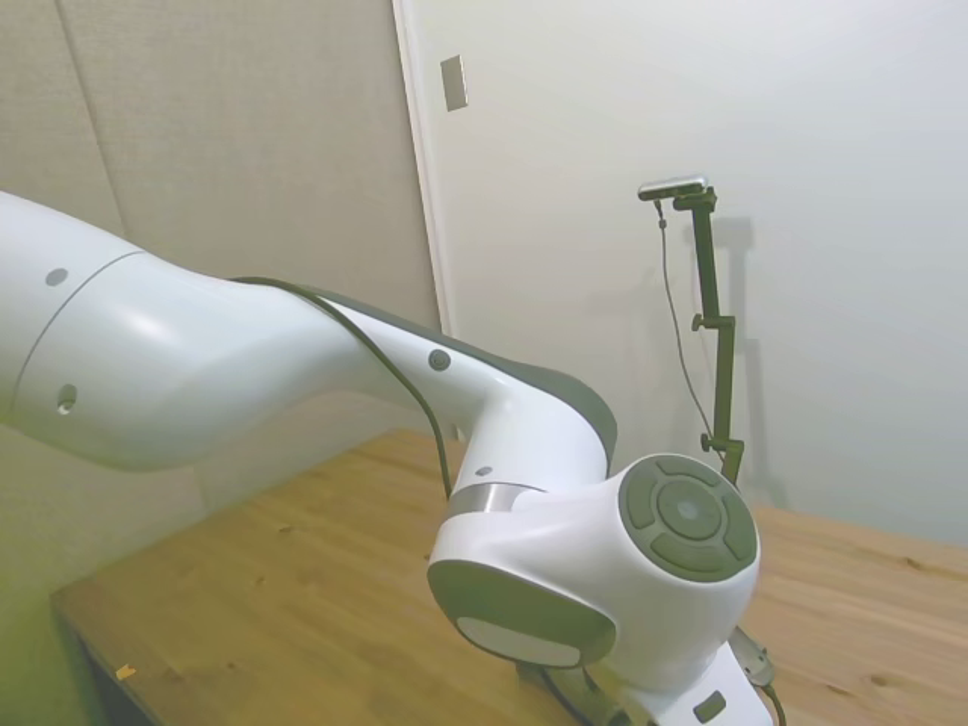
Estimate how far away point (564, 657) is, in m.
0.320
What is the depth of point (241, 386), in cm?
30.0
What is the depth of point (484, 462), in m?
0.362
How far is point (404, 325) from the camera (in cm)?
38.1
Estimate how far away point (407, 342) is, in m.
0.374
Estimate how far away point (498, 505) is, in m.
0.330
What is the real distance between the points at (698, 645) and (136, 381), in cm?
30.1
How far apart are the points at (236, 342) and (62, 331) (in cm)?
7.2
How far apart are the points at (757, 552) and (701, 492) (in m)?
0.037
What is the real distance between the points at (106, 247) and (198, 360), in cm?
7.4
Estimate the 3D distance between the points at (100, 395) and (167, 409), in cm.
2.8
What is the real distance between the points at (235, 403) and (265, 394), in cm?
1.8
